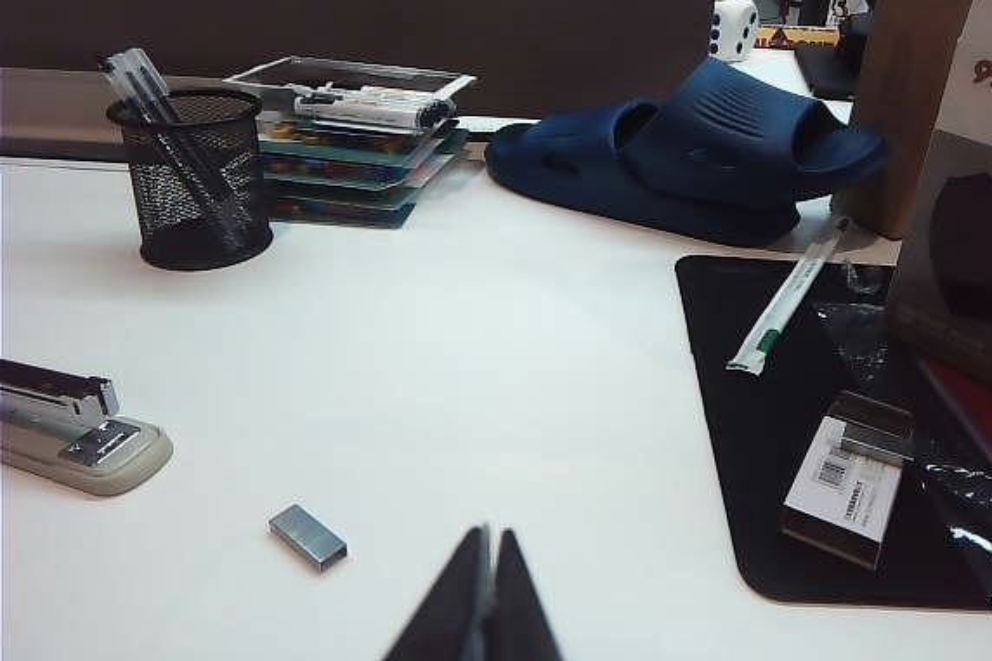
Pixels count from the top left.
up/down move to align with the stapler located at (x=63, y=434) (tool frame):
165 mm down
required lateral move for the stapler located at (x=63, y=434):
Left
